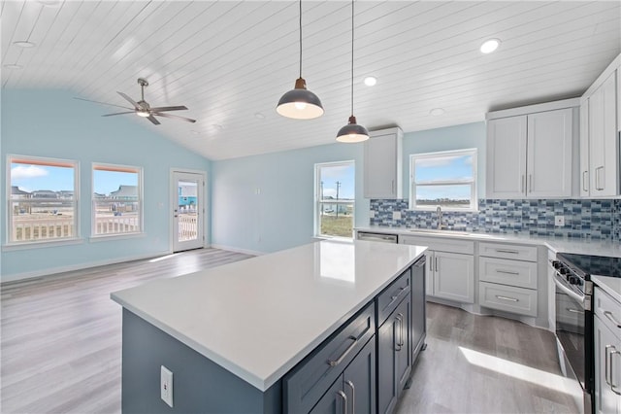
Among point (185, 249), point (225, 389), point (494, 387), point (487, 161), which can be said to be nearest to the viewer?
point (225, 389)

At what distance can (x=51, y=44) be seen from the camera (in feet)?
9.98

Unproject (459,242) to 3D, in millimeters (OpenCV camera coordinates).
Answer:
(1813, 431, 3219)

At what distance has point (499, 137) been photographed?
317 cm

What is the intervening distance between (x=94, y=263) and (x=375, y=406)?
19.4ft

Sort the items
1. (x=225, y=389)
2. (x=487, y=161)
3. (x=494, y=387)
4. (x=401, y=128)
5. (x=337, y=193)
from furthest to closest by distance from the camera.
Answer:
(x=337, y=193) > (x=401, y=128) > (x=487, y=161) > (x=494, y=387) > (x=225, y=389)

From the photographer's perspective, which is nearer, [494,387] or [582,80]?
[494,387]

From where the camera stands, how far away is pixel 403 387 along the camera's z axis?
1.79 metres

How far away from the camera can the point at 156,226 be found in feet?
20.0

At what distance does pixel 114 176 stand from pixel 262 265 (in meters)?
5.32

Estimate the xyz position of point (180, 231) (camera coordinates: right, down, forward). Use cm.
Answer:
(-324, 62, 662)

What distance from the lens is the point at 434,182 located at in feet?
13.0

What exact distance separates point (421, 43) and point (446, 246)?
2.28 m

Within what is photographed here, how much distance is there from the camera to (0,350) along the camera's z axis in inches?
89.9

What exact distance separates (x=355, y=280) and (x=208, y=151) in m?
6.03

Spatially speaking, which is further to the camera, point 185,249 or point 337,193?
point 185,249

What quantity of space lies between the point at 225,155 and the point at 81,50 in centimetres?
341

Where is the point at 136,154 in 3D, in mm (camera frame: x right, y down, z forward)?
(-3741, -1136, 5680)

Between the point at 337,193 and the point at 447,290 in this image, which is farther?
the point at 337,193

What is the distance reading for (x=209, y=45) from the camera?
9.55 feet

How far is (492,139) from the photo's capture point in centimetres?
321

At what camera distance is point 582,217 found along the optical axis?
296cm

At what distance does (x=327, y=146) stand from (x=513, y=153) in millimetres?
2906
